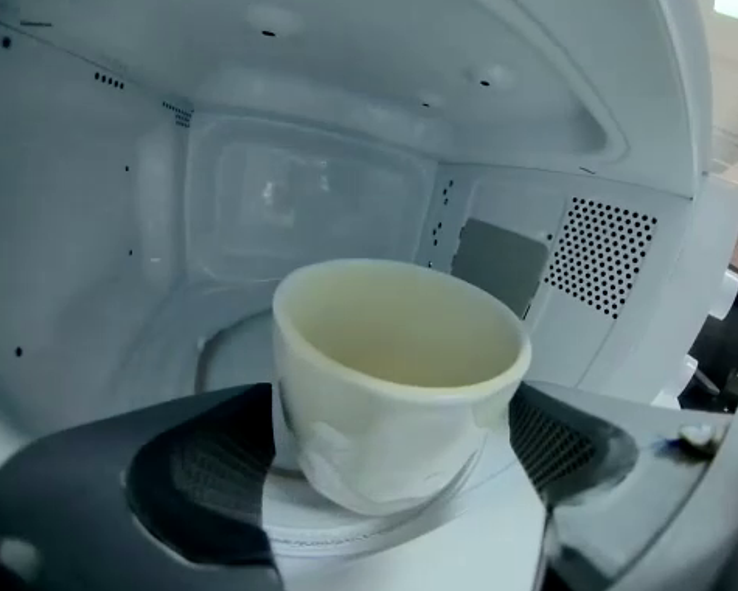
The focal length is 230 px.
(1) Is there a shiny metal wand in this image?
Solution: nope
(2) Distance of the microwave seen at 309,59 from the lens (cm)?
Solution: Looks like 11.5 centimetres.
